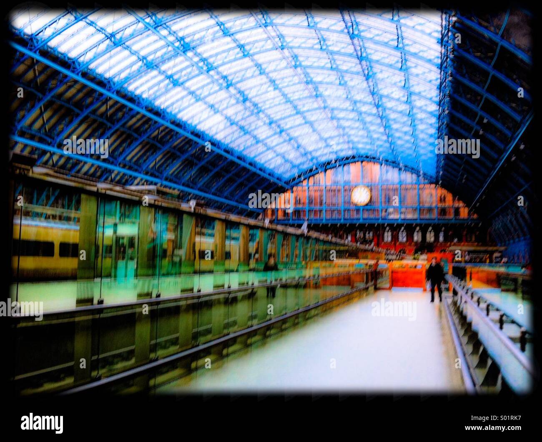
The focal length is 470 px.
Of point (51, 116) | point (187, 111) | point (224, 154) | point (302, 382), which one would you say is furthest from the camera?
point (224, 154)

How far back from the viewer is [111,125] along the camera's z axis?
36.1 meters

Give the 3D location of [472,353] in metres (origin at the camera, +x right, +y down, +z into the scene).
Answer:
(3.18, 2.10, 7.44)

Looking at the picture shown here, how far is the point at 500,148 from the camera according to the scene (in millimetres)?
30078

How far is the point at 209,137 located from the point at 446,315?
3354 centimetres

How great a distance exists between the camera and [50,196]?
4316 millimetres

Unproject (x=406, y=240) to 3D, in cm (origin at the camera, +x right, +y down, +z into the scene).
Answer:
(1852, 274, 6462)

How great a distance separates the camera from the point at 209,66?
3369 centimetres

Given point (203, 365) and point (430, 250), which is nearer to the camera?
point (203, 365)

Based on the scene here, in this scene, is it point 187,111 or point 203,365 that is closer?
point 203,365

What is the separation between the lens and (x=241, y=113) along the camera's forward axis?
43750 mm

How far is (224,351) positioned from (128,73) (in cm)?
2758

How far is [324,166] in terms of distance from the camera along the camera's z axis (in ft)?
219

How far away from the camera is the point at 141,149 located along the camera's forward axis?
139ft

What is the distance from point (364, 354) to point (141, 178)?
3852 cm

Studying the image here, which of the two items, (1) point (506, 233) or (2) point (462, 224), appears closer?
(1) point (506, 233)

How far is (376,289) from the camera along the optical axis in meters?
25.3

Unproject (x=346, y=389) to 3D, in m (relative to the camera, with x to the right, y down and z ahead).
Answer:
(0.91, 2.03, 5.70)

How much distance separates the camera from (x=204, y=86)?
3688 cm

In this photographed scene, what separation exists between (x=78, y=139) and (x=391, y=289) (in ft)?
83.0

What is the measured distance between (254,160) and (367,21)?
2906 centimetres

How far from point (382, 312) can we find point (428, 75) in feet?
74.8

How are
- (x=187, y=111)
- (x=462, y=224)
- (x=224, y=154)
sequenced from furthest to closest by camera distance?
(x=462, y=224) > (x=224, y=154) > (x=187, y=111)
